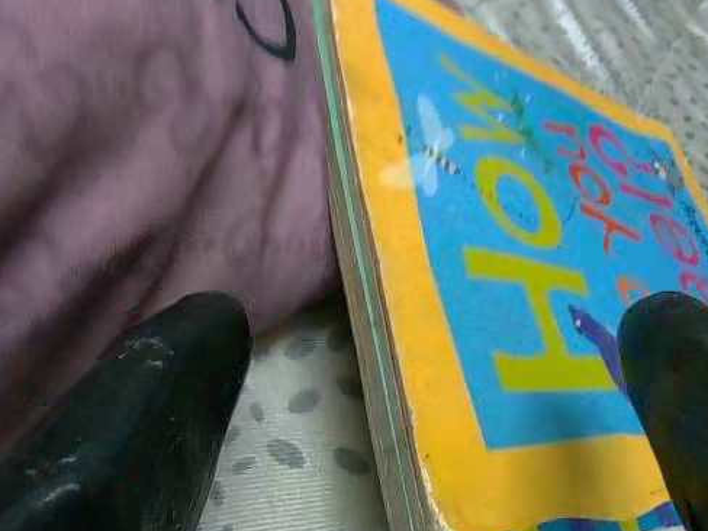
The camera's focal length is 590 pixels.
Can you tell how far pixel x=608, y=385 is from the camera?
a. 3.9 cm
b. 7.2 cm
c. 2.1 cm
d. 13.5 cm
d.
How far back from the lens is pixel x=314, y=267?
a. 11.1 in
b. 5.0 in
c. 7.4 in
b.
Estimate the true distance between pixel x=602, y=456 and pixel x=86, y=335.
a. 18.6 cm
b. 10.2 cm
b.
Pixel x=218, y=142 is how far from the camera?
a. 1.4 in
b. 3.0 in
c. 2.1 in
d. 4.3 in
d.
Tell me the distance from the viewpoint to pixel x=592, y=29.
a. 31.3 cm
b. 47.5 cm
a.
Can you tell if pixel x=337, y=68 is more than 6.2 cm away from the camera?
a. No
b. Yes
b.
